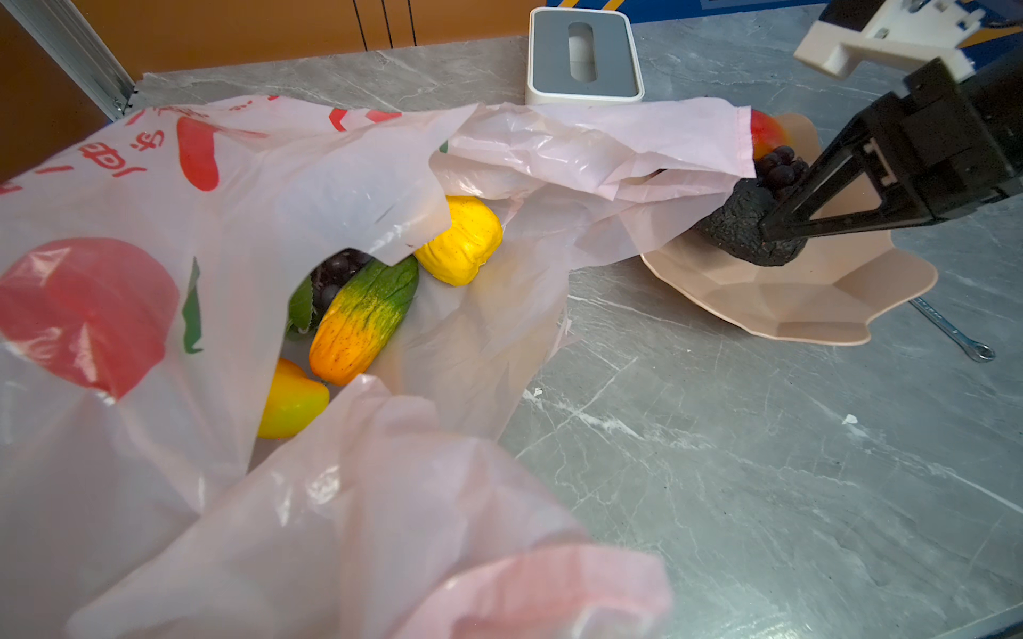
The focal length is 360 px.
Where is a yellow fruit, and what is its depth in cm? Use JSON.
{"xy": [462, 240], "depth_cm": 28.4}
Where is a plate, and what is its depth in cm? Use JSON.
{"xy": [803, 298], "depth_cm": 31.8}
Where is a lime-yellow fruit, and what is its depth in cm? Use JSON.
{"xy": [290, 401], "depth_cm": 22.2}
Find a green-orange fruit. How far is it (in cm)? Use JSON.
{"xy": [359, 327], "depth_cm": 25.7}
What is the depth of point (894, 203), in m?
0.203
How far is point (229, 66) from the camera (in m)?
0.479
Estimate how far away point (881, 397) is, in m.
0.295
